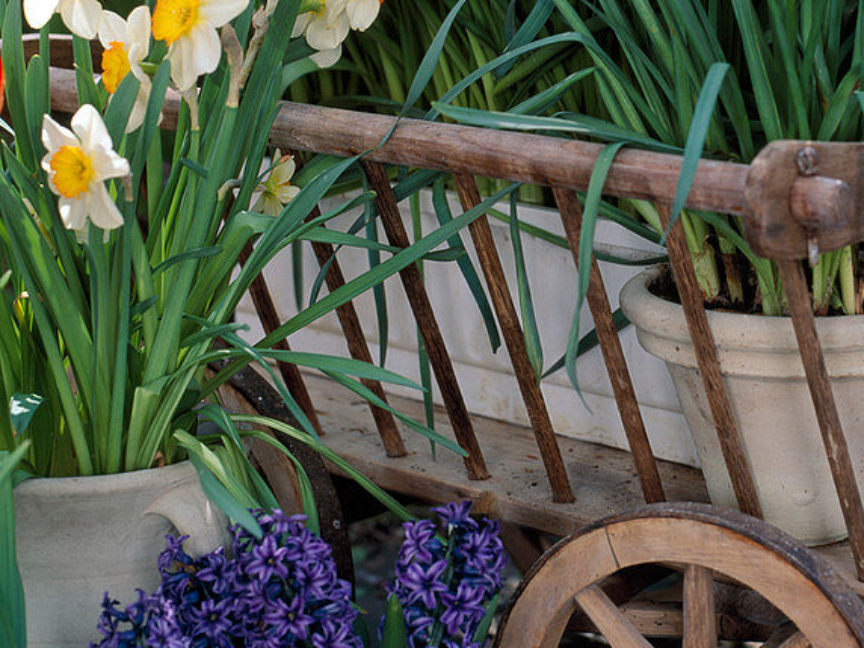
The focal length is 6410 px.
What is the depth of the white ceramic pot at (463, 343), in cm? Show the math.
Edges: (266, 274), (665, 366)
Actual size ≈ 25.6 cm
Size in pixels = √((665 - 266)² + (366 - 274)²) = 409 px
Depth = focal length · actual size / size in pixels = 6410 · 25.6 / 409 = 401.2 cm
